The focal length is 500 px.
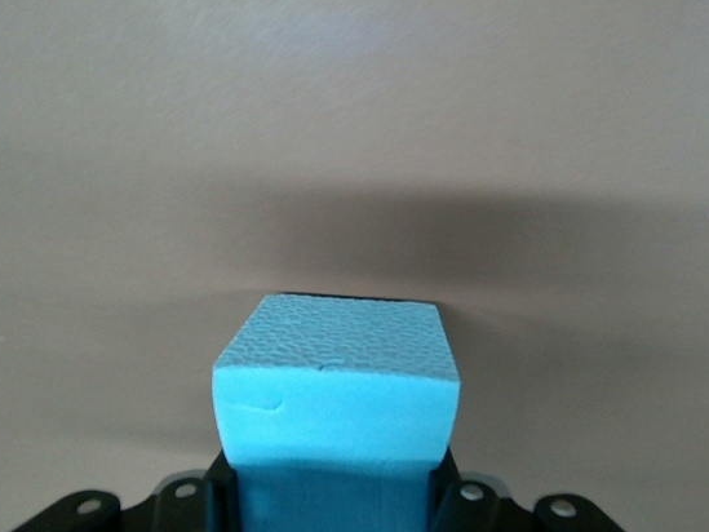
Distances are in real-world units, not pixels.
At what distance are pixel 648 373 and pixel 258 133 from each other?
17.5cm

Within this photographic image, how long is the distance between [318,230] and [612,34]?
12.0 centimetres

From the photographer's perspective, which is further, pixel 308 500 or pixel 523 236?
pixel 523 236

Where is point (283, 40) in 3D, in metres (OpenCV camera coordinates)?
(-0.024, -0.076, 0.168)

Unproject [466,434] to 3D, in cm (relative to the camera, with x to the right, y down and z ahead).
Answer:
(4.7, 7.0, 20.5)

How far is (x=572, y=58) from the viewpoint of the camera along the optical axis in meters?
0.163

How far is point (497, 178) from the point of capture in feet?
0.577

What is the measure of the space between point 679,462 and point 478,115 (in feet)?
0.548

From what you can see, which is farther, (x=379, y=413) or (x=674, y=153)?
(x=674, y=153)

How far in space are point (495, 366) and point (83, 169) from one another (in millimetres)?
172

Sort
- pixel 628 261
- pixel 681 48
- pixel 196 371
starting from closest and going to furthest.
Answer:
pixel 681 48
pixel 628 261
pixel 196 371

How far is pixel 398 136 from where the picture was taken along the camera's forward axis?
174 millimetres

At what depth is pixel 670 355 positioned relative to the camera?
0.618 feet

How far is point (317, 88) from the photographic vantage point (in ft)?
0.562

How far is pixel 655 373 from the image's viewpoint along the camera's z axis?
191 mm

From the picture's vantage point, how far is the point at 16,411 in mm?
216

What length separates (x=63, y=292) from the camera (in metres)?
0.199

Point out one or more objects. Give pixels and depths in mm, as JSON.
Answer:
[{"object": "light-blue block", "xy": [335, 386], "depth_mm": 118}]
